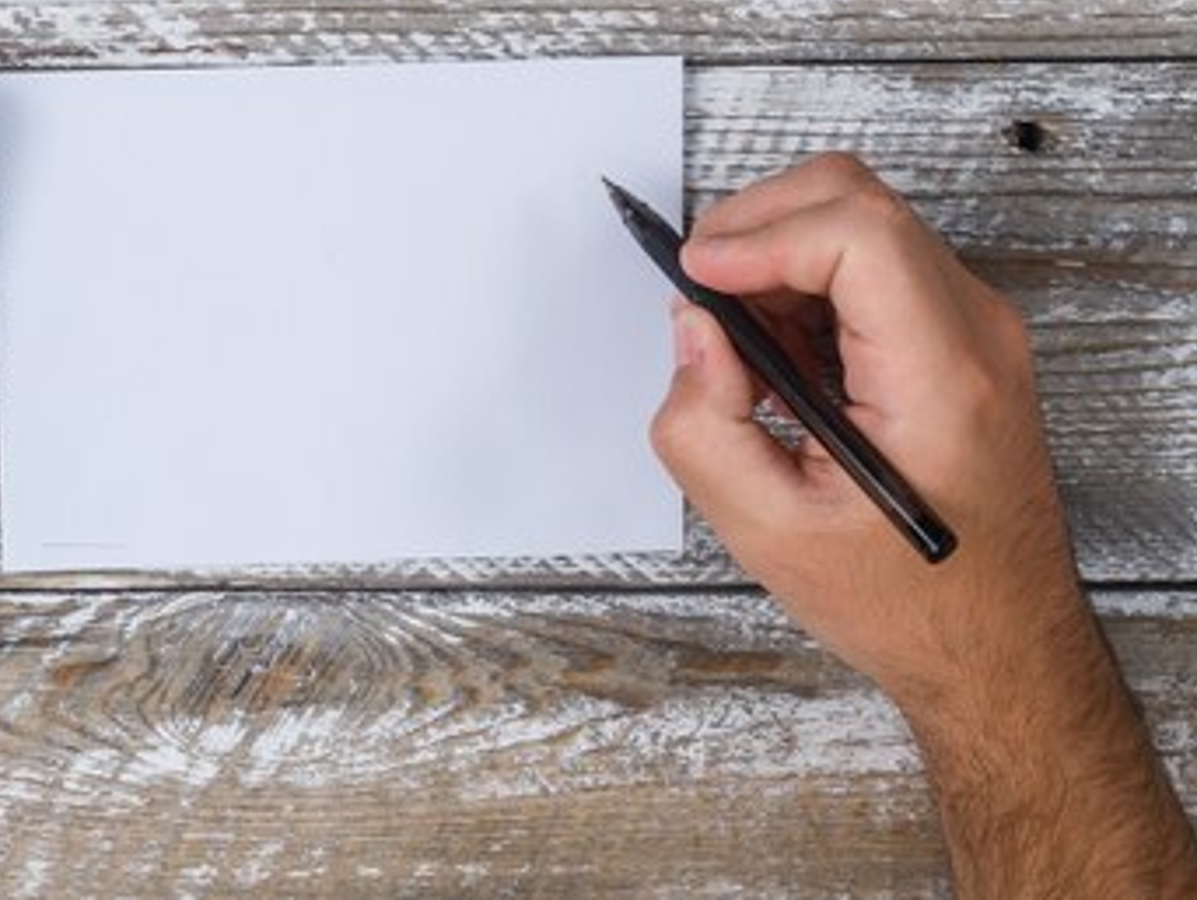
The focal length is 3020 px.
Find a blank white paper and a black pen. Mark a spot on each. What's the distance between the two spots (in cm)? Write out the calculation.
Blank white paper: pixel (327, 313), depth ≈ 79.5 cm
Black pen: pixel (789, 383), depth ≈ 73.5 cm
Offset in the image plane ≈ 11.0 cm
Depth offset = 79.5 − 73.5 = 6.0 cm
Total distance = √(offset in the image plane² + depth offset²) = √(11.0² + 6.0²) = 12.5 cm
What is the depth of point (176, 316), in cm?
79.6
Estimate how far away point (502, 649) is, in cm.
81.0
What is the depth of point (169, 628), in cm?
81.1
